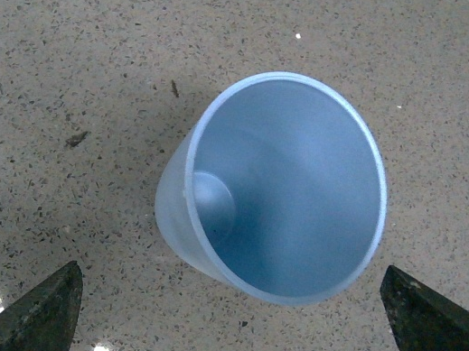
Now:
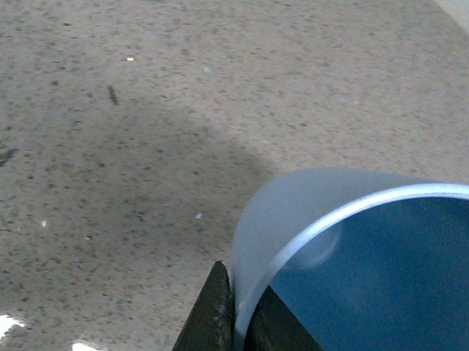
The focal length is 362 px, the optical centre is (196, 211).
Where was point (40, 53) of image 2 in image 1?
[113, 48]
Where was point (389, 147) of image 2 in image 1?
[429, 152]
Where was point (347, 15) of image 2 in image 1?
[393, 24]
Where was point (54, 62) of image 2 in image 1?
[126, 57]
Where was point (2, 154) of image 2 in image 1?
[76, 136]
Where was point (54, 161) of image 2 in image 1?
[121, 144]
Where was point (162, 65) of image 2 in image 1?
[219, 64]
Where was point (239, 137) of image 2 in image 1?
hidden
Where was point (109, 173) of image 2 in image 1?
[168, 159]
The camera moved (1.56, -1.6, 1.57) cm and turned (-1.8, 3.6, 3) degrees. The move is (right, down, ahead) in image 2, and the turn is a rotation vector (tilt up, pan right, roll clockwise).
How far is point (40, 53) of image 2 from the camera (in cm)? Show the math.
Same point in image 1: (113, 48)
Lens distortion: small
Corrected for the turn = (113, 48) rotated by (1.8, -3.6, -3) degrees = (78, 36)
Parallax in x = 78 - 40 = 38 px
Pixels from centre = 78 - 196 = -118 px
Depth = (focal length × move right - pixels from centre × move ahead) / parallax = (362 × 1.56 - (-118) × 1.57) / 38 = (564.72 - (-185.26)) / 38 = 749.98 / 38 = 19.7 cm
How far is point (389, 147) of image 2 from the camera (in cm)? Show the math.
Same point in image 1: (429, 152)
Lens distortion: small
Corrected for the turn = (429, 152) rotated by (1.8, -3.6, -3) degrees = (396, 131)
Parallax in y = 131 - 147 = -16 px
Pixels from centre = 131 - 211 = -80 px
Depth = (focal length × move down - pixels from centre × move ahead) / parallax = (362 × (-1.6) - (-80) × 1.57) / (-16) = (-579.2 - (-125.6)) / (-16) = -453.6 / (-16) = 28.4 cm
